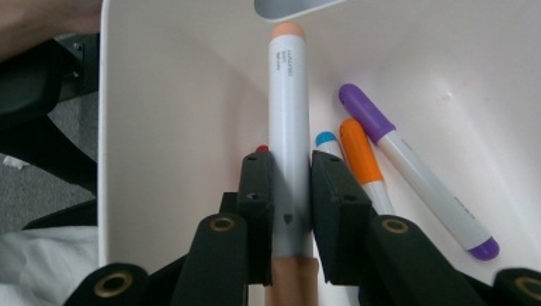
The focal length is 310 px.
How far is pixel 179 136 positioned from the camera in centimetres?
12.4

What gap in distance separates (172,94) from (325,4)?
0.301 feet

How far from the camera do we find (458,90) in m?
0.209

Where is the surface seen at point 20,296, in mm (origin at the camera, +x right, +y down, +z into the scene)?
(-232, 134, 273)

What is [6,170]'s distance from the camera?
109.4cm

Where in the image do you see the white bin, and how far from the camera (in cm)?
(165, 104), 11.9 cm

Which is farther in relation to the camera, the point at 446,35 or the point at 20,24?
the point at 20,24

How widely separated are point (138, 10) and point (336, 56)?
12.3 centimetres

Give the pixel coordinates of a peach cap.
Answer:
(294, 287)

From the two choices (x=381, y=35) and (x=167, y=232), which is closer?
(x=167, y=232)

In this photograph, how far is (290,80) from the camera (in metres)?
0.116

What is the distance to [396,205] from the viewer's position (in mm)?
196

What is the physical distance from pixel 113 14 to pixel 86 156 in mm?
403

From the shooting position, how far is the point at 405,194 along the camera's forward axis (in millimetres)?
196

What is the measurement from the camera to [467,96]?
8.09 inches

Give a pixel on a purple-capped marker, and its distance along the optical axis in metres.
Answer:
(411,169), 0.190 metres

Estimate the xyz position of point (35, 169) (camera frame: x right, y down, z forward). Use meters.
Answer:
(-0.856, 0.059, 1.075)

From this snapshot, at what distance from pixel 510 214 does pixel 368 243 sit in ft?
0.552

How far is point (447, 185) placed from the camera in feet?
0.637

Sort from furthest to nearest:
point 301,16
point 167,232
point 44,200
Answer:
1. point 44,200
2. point 301,16
3. point 167,232
